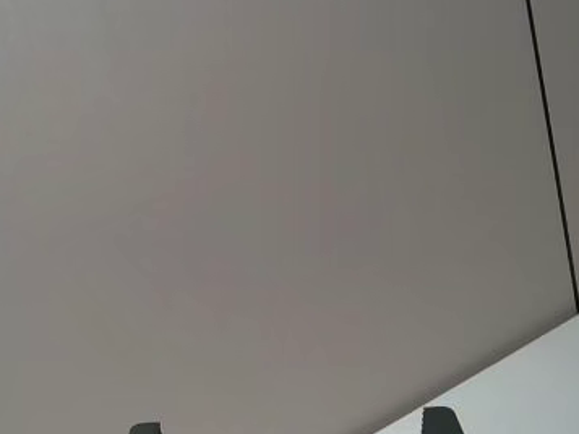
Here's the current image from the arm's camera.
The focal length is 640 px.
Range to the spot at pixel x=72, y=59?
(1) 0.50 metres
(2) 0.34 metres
2

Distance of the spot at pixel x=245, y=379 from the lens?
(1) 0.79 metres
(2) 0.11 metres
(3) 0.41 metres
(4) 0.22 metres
3

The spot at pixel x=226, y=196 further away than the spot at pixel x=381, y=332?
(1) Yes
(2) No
2

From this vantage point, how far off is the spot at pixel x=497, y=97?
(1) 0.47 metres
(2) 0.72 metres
1

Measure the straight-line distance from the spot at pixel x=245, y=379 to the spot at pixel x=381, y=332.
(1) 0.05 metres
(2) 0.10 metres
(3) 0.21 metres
2

